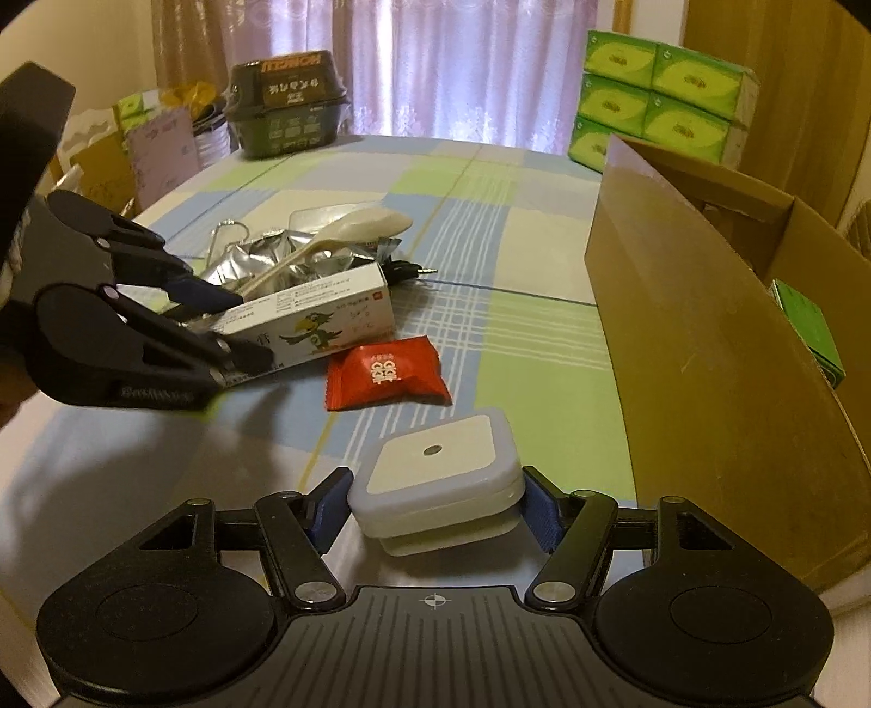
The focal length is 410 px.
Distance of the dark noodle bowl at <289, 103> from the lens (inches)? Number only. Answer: 19.5
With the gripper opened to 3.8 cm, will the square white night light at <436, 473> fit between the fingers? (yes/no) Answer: No.
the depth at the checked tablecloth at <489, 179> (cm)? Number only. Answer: 49.3
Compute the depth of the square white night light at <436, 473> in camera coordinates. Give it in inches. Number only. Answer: 4.6
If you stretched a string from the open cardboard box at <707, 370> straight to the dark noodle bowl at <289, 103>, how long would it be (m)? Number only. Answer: 0.641
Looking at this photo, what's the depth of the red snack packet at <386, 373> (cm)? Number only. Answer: 22.2
